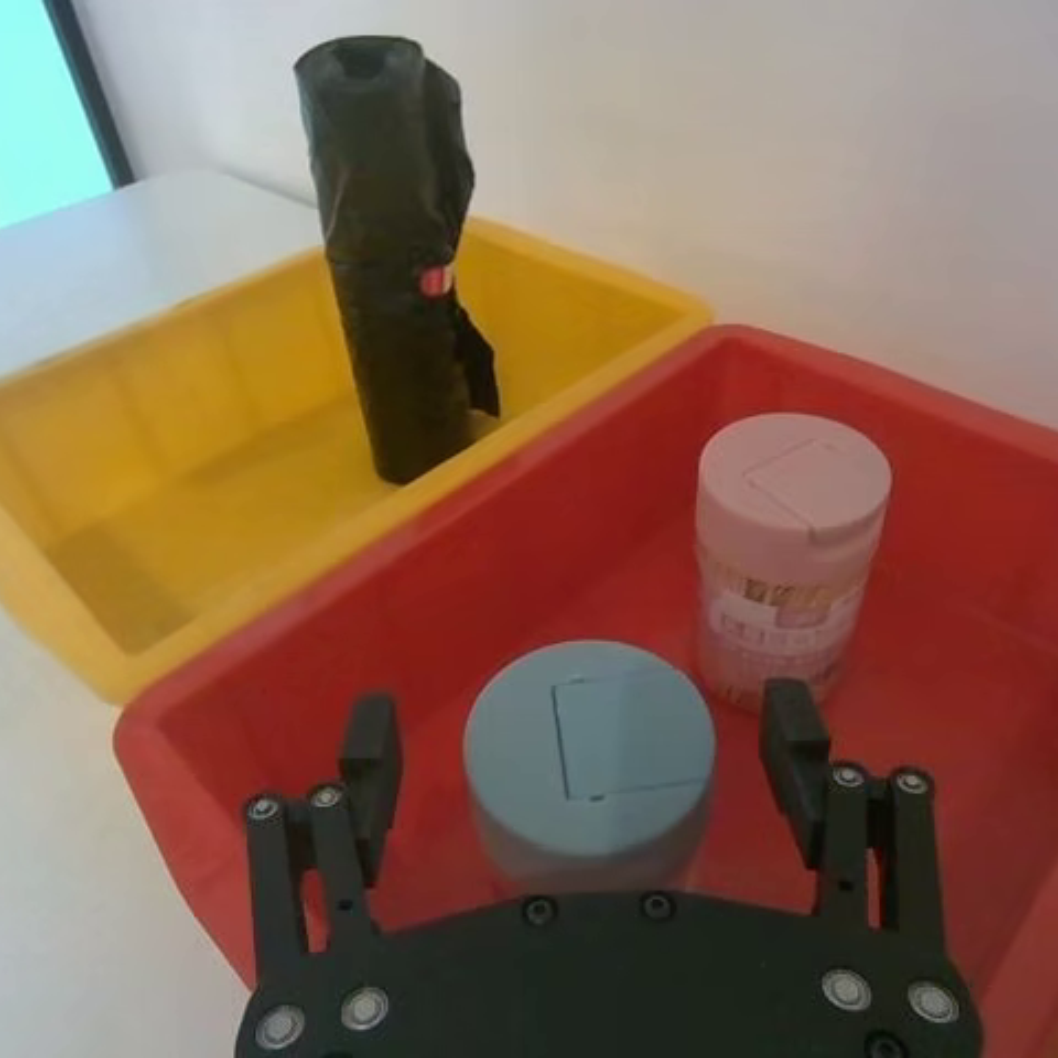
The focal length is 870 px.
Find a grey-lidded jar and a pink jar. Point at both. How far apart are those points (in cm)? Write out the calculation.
Grey-lidded jar: pixel (587, 761), depth: about 16.2 cm
Pink jar: pixel (792, 552), depth: about 21.3 cm
Offset across the image: about 6.5 cm
Depth offset = 21.3 - 16.2 = 5.1 cm
Straight-line distance = sqrt(offset across the image^2 + depth offset^2) = sqrt(6.5^2 + 5.1^2) = 8.3 cm
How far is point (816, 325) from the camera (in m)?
0.373
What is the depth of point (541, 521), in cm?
26.7
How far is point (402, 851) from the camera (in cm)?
23.7
